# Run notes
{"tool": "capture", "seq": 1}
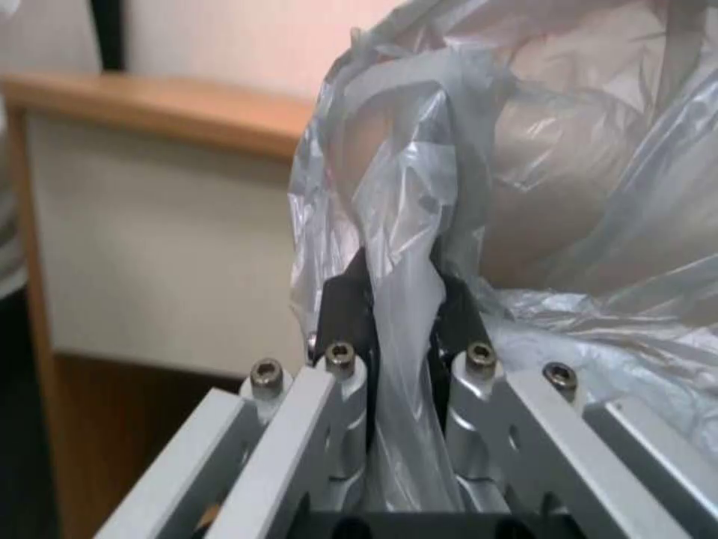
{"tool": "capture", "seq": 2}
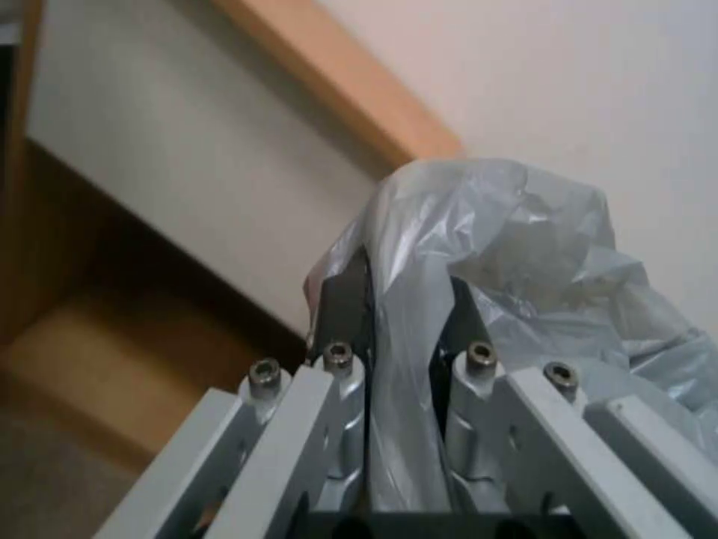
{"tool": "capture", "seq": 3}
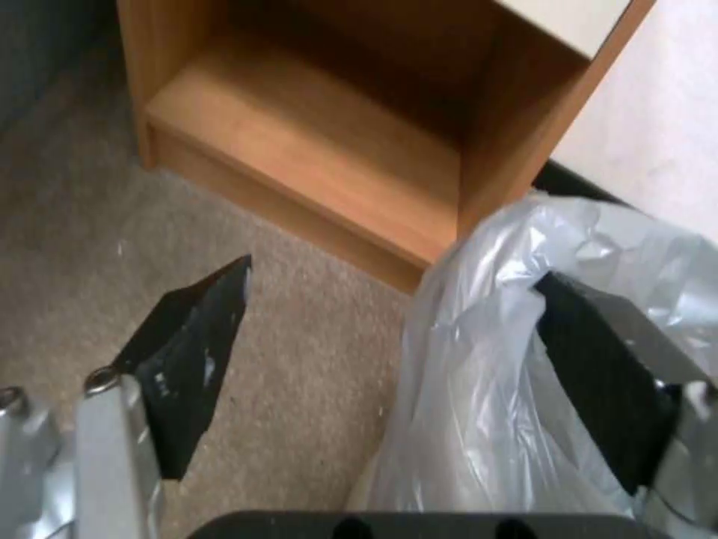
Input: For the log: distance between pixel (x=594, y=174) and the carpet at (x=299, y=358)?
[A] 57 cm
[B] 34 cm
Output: [A]
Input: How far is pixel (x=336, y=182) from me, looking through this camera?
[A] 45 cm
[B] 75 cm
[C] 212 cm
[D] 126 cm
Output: [A]
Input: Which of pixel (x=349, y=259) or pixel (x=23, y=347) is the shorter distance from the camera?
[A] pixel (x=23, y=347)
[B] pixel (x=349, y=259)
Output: [A]
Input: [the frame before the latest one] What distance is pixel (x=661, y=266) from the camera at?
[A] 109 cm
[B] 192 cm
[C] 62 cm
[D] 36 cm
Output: [C]
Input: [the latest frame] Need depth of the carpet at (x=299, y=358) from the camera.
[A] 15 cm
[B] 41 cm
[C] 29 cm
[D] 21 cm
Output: [B]
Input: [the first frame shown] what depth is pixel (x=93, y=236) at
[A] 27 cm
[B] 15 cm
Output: [A]
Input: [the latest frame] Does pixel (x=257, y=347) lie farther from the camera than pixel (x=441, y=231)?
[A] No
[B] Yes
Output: [A]
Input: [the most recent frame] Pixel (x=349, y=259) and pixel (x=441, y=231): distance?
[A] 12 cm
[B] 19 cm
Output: [A]
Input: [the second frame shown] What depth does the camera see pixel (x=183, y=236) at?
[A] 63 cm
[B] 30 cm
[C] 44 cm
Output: [B]
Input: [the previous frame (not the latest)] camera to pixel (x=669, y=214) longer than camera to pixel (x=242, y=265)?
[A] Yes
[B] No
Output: [A]
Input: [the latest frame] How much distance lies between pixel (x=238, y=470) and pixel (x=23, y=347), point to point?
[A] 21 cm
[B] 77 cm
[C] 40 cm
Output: [A]
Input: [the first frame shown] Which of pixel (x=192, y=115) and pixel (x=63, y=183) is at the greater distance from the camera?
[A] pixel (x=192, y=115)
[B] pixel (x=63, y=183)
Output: [B]
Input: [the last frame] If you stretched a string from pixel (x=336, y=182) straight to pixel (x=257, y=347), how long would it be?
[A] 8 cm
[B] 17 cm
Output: [B]
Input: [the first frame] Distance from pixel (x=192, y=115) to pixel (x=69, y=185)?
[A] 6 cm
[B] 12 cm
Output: [B]
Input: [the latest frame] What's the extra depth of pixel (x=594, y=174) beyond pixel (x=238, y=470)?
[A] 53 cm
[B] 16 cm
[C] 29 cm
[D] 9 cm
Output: [C]
